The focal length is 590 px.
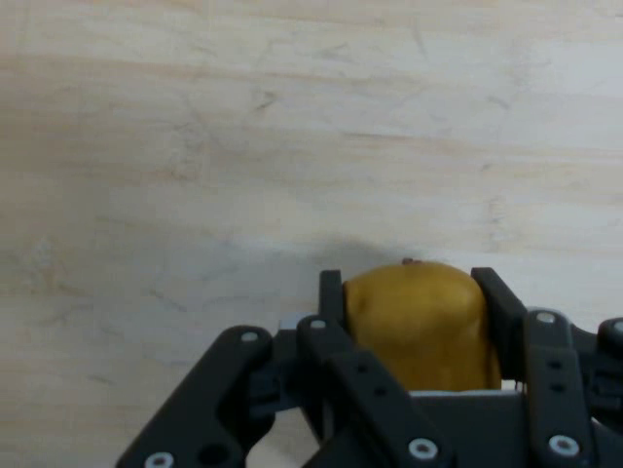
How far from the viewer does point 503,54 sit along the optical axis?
261mm

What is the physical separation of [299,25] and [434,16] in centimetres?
6.0

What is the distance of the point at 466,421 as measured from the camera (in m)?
0.110

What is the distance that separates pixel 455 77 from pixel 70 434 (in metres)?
0.212

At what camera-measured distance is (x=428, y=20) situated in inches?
10.34

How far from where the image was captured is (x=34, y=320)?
226 mm

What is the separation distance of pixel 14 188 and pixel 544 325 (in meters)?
0.200

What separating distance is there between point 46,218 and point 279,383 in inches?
5.48

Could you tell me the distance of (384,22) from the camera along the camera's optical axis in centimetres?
26.1

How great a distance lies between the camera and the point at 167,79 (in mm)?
248

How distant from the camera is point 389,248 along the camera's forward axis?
24.2 cm

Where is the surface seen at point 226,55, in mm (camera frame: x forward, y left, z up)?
(252, 37, 76)

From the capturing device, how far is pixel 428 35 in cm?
26.1

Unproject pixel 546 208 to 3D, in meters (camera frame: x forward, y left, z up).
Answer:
(0.250, -0.099, 0.011)

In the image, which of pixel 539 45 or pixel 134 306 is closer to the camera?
pixel 134 306

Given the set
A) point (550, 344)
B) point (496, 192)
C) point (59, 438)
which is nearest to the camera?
point (550, 344)

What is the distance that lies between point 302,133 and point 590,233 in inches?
5.04

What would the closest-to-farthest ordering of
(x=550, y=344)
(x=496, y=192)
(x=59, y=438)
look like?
(x=550, y=344) < (x=59, y=438) < (x=496, y=192)

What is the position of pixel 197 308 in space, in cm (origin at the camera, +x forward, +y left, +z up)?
(23.1, 4.5, -3.0)

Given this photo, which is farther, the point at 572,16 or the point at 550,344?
the point at 572,16

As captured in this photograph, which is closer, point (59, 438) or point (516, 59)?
point (59, 438)

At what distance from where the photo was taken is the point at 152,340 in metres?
0.228

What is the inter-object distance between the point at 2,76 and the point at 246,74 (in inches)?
3.90
